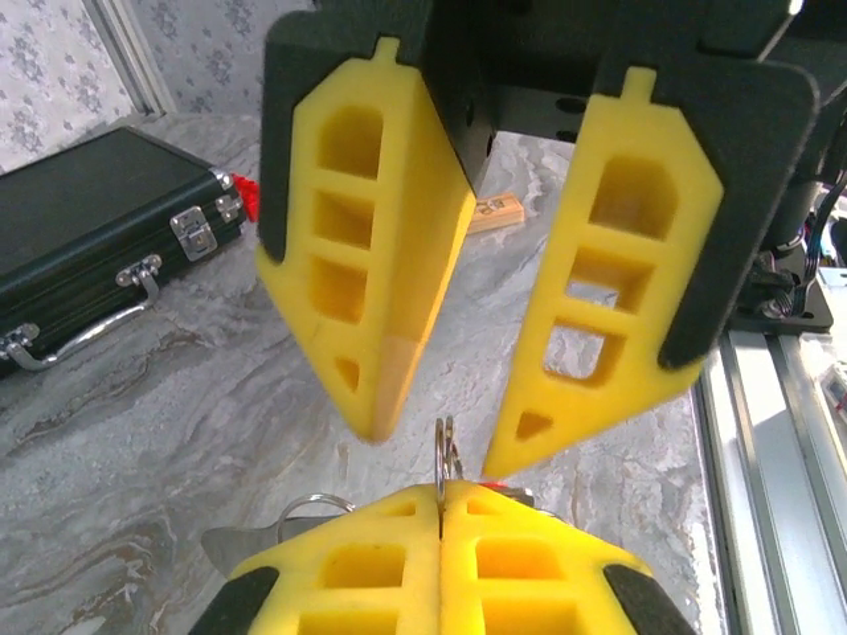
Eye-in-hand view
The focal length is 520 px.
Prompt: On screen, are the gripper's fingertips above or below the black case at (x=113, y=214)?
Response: below

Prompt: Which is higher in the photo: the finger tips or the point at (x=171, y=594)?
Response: the finger tips

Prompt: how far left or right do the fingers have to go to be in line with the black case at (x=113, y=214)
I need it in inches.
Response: 9.7 left

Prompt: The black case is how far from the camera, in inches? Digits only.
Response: 15.4

